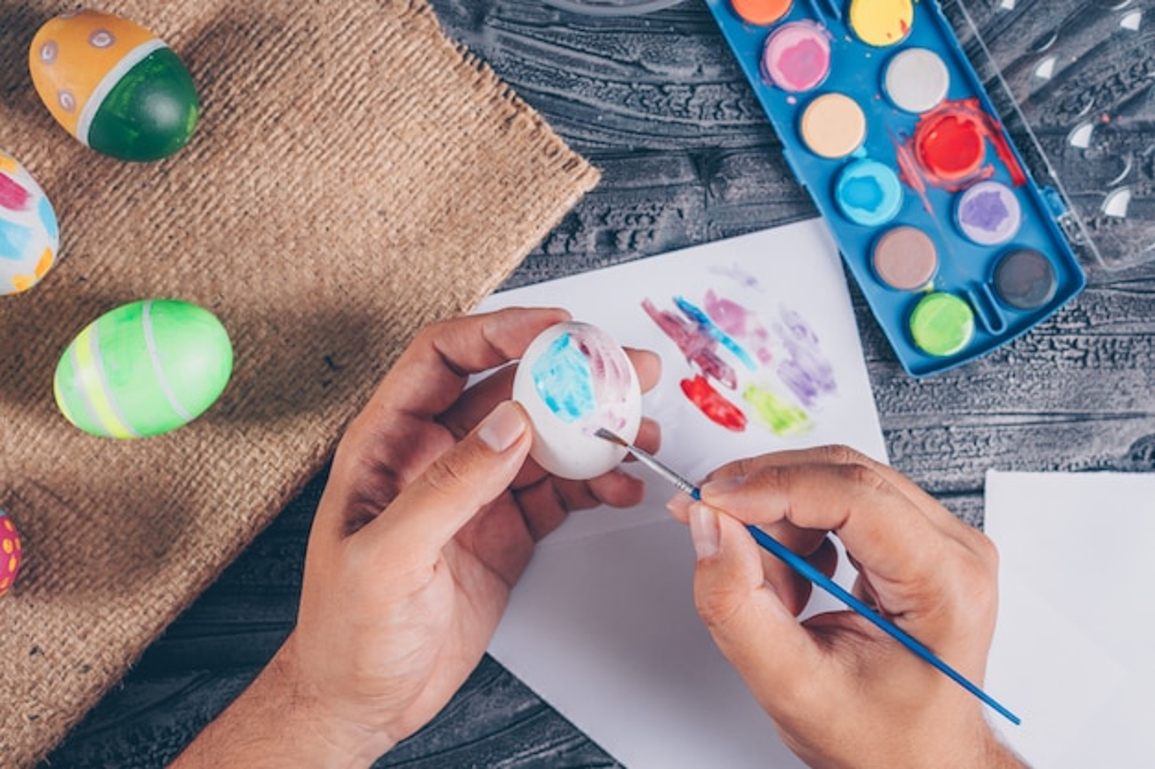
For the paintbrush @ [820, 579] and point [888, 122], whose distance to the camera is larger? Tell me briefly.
Point [888, 122] is deeper.
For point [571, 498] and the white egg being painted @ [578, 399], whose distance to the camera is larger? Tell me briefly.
Point [571, 498] is deeper.
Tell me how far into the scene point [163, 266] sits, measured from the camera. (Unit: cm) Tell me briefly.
Roughly 58.3 cm.
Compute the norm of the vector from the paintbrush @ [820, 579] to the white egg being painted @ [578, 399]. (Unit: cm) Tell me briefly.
Around 9.4 cm, point to point.
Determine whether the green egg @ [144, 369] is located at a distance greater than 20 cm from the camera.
yep
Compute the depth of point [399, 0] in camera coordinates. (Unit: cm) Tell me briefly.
It's 59.1 cm away.
